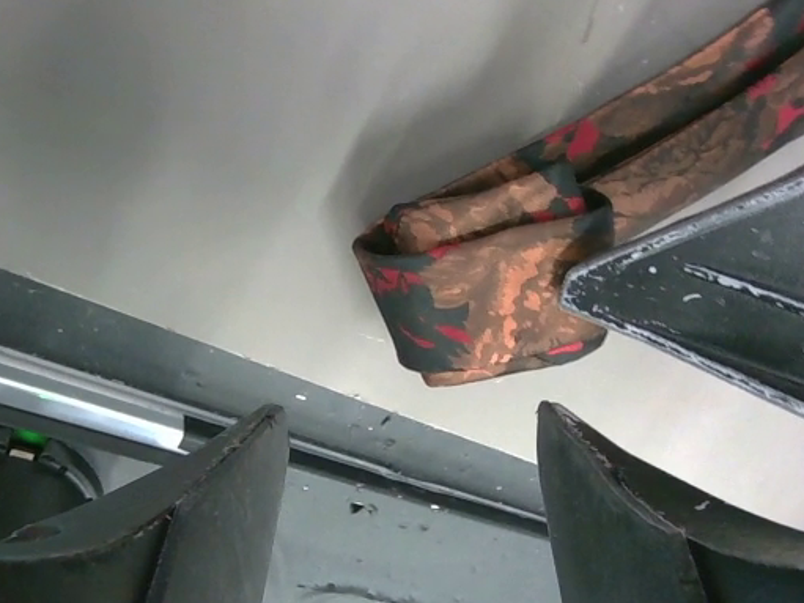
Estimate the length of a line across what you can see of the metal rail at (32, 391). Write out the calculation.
True span ≈ 1.9 cm
Endpoints: (27, 411), (42, 361)
Span in pixels = √((42 − 27)² + (411 − 361)²) = 52 px
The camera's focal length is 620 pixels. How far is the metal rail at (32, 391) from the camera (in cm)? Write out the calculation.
Depth = focal length × true span ÷ span in pixels = 620 × 1.9 ÷ 52 = 22.7 cm
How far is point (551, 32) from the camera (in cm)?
21.0
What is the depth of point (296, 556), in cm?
28.6
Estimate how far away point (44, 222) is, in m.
0.192
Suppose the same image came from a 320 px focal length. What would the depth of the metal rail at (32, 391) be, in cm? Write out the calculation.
Depth = focal length × true span ÷ span in pixels = 320 × 1.9 ÷ 52 = 11.7 cm
